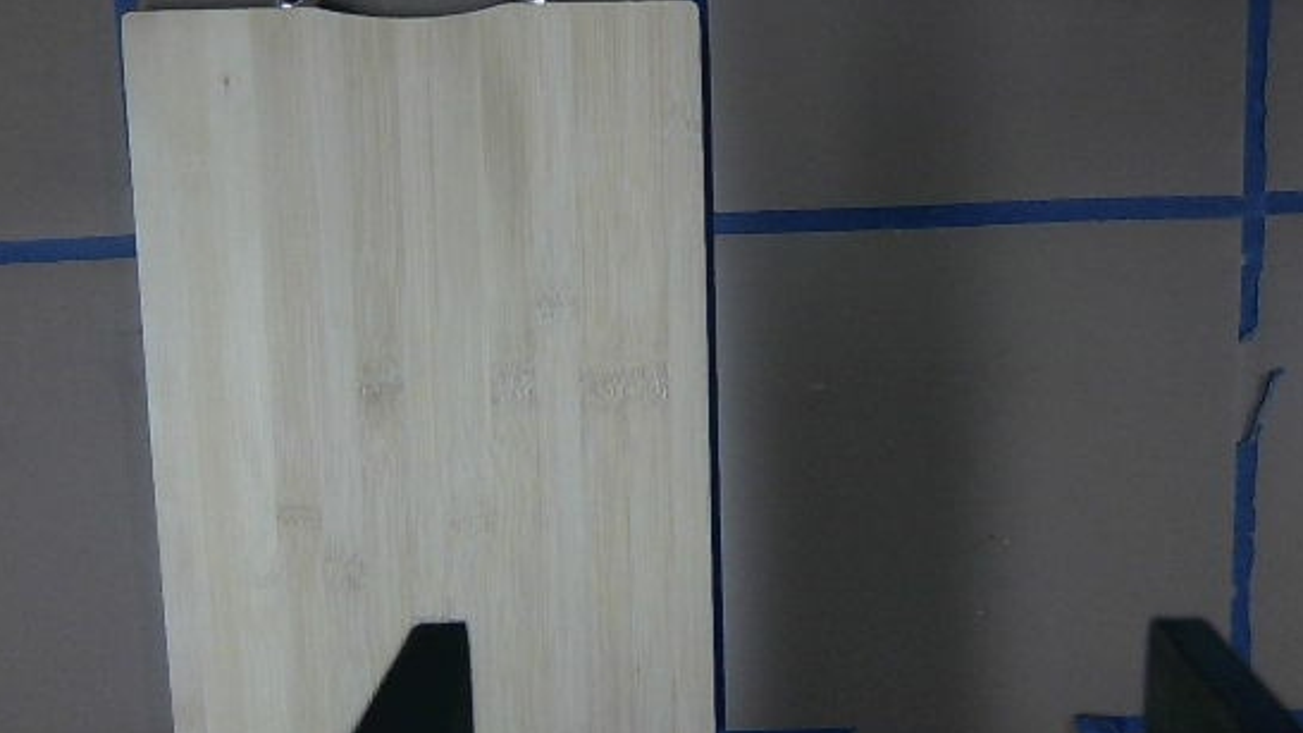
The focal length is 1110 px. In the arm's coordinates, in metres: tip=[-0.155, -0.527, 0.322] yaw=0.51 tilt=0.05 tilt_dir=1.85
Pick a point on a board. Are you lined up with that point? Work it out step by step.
Board: at (423, 230)
Spot straight below the gripper: (739, 335)
Error right in the image ≈ -0.132 m
Error up in the image ≈ 0.050 m
Image right, in the arm's axes = (cos(yaw), sin(yaw)) = (cos(0.51), sin(0.51)) = (0.873, 0.488)
Image up, in the arm's axes = (-sin(yaw), cos(yaw)) = (-0.488, 0.873)
Move = error right * image right + error up * image up = -0.132 * (0.873, 0.488) + 0.050 * (-0.488, 0.873) = (-0.140, -0.021) m
New position = tip + move = (-0.155, -0.527) + (-0.140, -0.021) = (-0.295, -0.548) m
Length of the move = sqrt((-0.140)^2 + (-0.021)^2) = 0.142 m
Lined up (within 0.02 m)? 0.142 >= 0.02, so no
